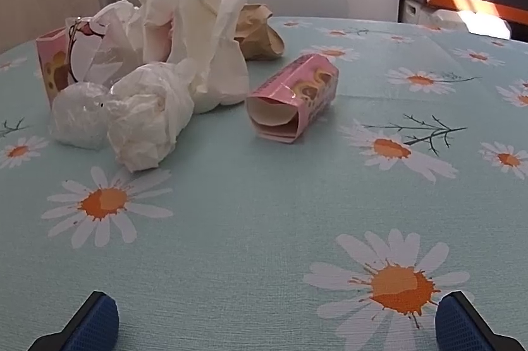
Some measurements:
(1) The tissue is the destination. Which way should the tipped pink carton at (294, 97) be pushed: left or right?
(a) left (b) right
Solution: a
(2) Seen from the wrist camera, is moving the brown paper scrap toward the tissue a move to the right or to the left?
(a) left (b) right
Solution: a
(3) Would a finger opening of 6 centimeters be too small for the tipped pink carton at (294, 97)?
(a) No (b) Yes
Solution: a
(4) To get to the tissue, what vertical direction in the photo does the brown paper scrap need to move in?
(a) up (b) down
Solution: b
(5) Does moving the tipped pink carton at (294, 97) to where the brown paper scrap is mean moving it farther from the camera or closer to the camera?
(a) farther (b) closer
Solution: a
(6) in terms of distance from the camera, is the tissue farther or closer than the brown paper scrap?
(a) closer (b) farther
Solution: a
(7) In this photo, would you say the brown paper scrap is down or up from the tipped pink carton at (294, 97)?
(a) down (b) up
Solution: b
